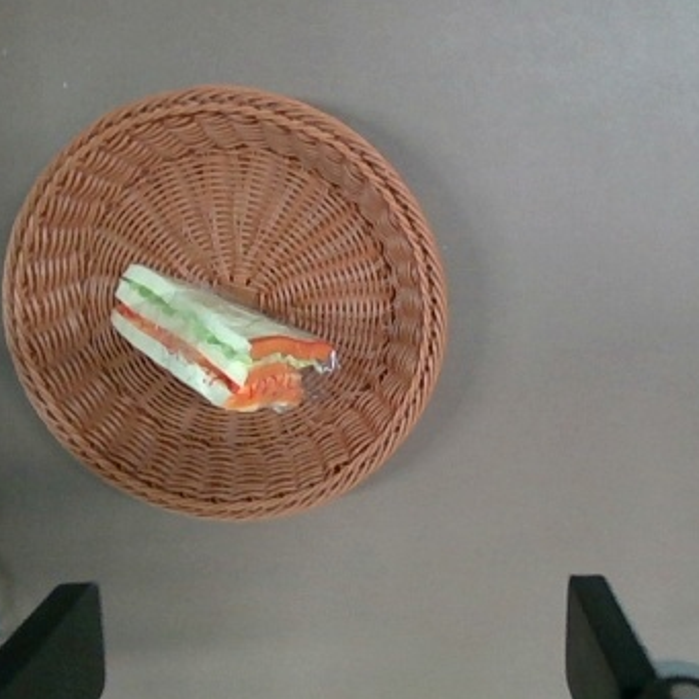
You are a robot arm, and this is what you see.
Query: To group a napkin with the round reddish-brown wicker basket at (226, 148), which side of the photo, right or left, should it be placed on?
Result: Left.
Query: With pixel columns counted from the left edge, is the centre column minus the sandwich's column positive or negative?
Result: Positive.
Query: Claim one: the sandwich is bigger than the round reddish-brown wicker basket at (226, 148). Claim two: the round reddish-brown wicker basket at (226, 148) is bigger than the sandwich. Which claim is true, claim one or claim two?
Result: Claim two.
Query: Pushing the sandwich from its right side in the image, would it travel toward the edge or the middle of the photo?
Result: The edge.
